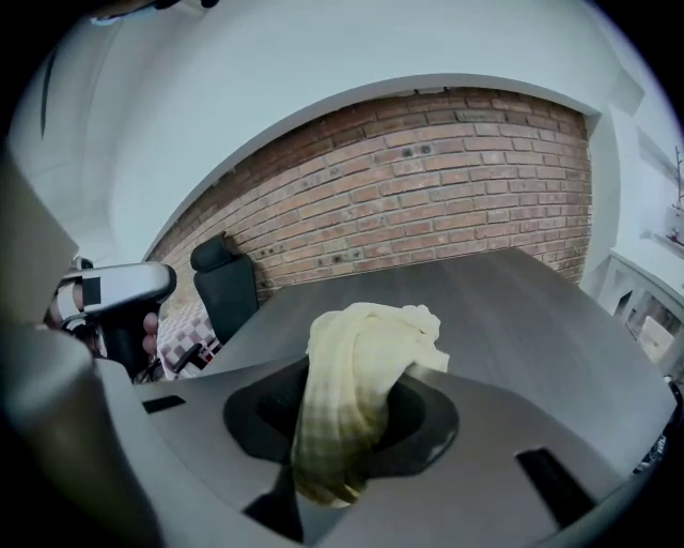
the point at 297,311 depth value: 56.9 centimeters
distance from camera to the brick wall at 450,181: 47.4 centimeters
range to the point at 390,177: 52.2 centimeters
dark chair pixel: 224,284
